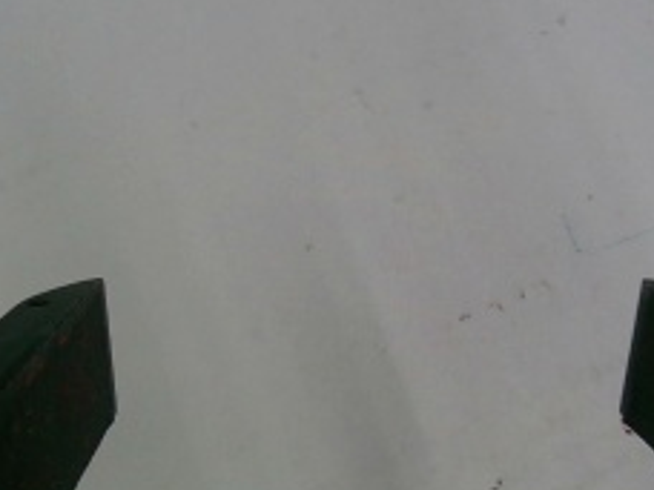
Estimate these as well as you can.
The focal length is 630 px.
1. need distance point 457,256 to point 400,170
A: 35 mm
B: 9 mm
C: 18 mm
A
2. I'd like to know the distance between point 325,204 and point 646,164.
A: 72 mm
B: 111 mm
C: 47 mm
B
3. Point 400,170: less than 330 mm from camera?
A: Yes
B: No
A
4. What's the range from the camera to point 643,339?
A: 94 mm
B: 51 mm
A
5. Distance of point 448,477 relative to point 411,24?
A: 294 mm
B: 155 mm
B
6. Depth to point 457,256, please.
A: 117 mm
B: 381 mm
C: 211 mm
C
